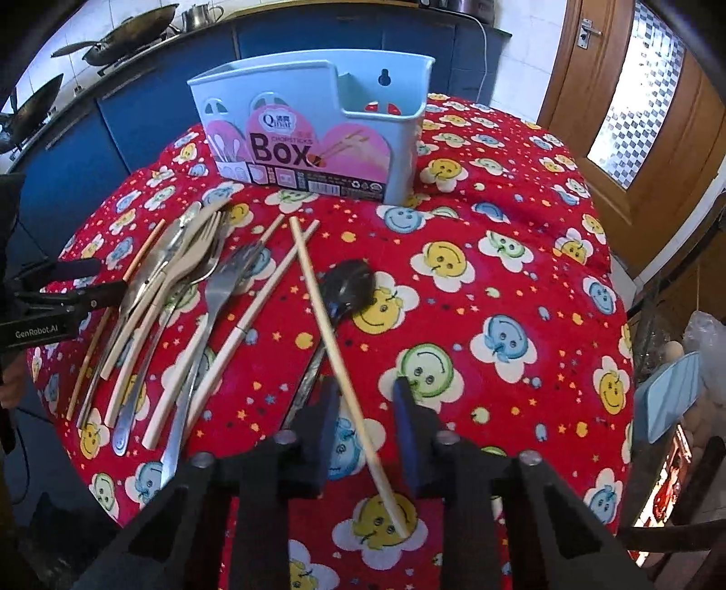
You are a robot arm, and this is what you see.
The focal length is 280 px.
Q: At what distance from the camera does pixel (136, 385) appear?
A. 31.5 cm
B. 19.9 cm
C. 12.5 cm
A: C. 12.5 cm
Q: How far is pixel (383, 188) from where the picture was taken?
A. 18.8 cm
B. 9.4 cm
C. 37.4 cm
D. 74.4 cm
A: A. 18.8 cm
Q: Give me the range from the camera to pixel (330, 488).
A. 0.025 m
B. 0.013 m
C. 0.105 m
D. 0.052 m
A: C. 0.105 m
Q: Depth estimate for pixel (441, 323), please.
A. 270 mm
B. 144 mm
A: B. 144 mm
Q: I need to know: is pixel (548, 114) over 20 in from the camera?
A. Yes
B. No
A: A. Yes
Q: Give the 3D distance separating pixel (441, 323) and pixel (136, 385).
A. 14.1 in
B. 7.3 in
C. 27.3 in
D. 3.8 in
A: B. 7.3 in
